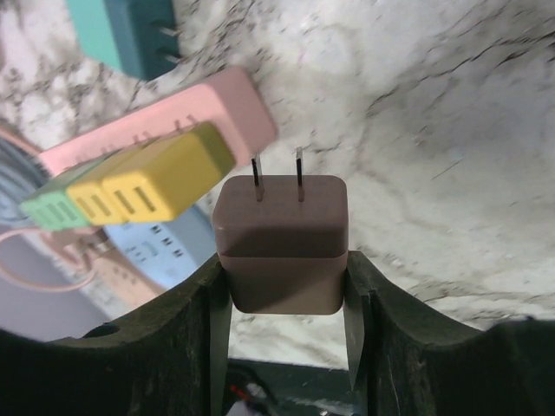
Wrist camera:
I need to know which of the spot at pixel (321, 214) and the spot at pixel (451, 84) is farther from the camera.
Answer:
the spot at pixel (451, 84)
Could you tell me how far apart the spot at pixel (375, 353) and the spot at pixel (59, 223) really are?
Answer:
222 mm
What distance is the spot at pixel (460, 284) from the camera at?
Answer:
193 mm
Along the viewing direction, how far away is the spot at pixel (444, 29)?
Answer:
125 mm
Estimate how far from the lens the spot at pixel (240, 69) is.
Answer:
180 mm
